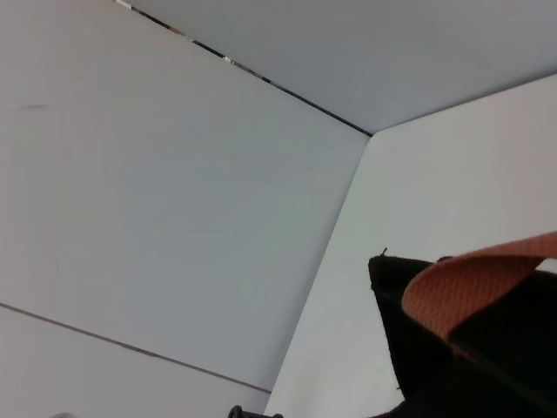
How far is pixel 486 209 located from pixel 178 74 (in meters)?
0.451

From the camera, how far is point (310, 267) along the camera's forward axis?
0.782 metres

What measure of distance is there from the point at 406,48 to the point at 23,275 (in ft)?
1.738

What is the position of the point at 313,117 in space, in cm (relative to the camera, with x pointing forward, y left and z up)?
(78.8, -4.4, 14.0)

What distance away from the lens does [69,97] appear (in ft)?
2.253

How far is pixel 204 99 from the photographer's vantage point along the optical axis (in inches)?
29.08

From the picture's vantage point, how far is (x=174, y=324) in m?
0.720

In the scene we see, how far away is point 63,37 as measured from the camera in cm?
68.8

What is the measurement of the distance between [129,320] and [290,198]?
27.8 cm

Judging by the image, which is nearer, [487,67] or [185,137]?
[487,67]

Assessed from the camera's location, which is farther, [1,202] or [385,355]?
[1,202]

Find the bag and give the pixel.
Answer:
(435, 357)

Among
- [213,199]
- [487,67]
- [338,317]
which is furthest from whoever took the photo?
[213,199]

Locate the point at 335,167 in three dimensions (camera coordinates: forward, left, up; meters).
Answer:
(0.798, -0.077, 0.065)

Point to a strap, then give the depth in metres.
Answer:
(474, 287), 0.180 metres

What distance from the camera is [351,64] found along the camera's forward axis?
2.061 ft

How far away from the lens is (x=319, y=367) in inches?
25.26

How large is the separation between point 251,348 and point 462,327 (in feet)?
1.999

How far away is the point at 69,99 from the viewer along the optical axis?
687 millimetres
